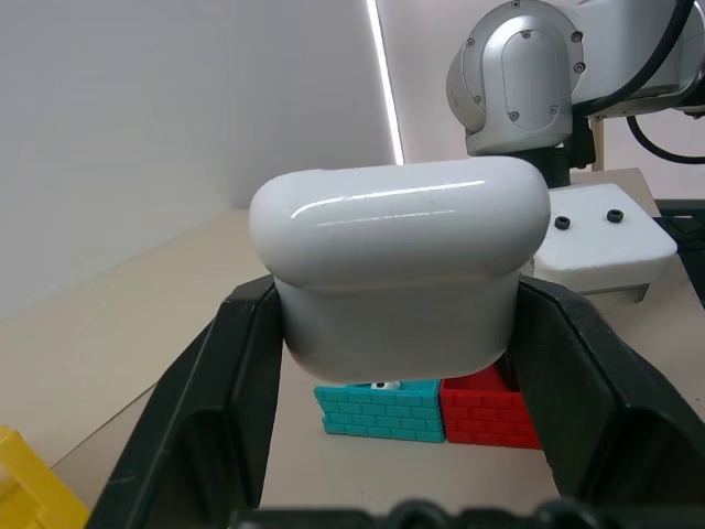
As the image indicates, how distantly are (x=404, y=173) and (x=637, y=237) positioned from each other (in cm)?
12.2

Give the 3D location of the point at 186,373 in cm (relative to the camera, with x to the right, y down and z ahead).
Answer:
(-2.5, 1.6, 6.6)

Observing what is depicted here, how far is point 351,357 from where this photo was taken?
0.299 feet

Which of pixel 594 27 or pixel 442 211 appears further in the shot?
pixel 594 27

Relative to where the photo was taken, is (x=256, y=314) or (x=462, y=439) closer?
(x=256, y=314)

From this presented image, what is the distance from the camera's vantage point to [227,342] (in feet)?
0.23

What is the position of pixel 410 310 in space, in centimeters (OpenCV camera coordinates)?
(1.1, 0.9, 8.5)

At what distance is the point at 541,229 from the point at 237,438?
59mm

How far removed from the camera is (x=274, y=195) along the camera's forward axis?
2.94 inches

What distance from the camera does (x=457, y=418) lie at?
0.729ft

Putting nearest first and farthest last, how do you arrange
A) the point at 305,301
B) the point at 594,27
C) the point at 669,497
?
the point at 669,497, the point at 305,301, the point at 594,27

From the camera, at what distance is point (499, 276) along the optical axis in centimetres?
7.9

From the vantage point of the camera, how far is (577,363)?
0.218ft

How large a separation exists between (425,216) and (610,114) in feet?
0.70

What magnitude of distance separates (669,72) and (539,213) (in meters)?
0.21

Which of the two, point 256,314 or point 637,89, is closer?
point 256,314

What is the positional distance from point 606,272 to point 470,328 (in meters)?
0.09

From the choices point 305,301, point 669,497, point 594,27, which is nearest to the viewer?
point 669,497

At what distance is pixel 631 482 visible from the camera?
0.208 feet

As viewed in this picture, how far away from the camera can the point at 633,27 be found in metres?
0.20

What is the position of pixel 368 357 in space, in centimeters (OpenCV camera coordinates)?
(0.3, 1.9, 9.1)

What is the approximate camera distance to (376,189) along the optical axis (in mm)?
74
